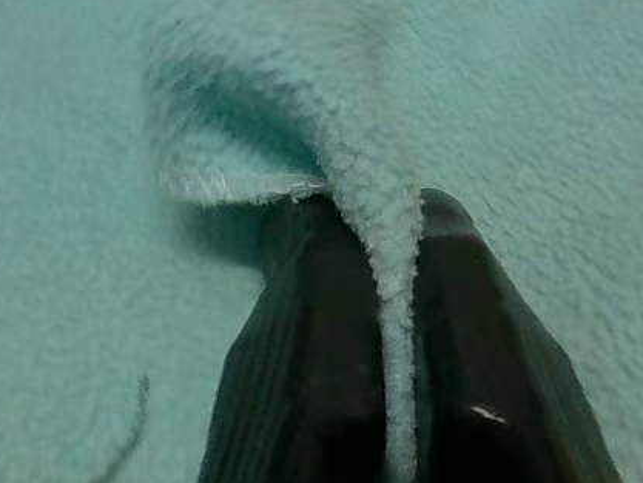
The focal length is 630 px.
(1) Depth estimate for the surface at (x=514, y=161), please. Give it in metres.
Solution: 0.104 m
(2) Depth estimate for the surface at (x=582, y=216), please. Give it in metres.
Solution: 0.099 m
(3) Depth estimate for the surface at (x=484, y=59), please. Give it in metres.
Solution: 0.114 m
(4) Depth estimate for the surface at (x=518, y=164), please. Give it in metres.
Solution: 0.104 m
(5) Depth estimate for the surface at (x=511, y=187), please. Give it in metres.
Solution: 0.102 m
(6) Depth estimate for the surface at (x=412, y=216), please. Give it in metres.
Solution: 0.074 m
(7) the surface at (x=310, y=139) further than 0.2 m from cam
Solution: no
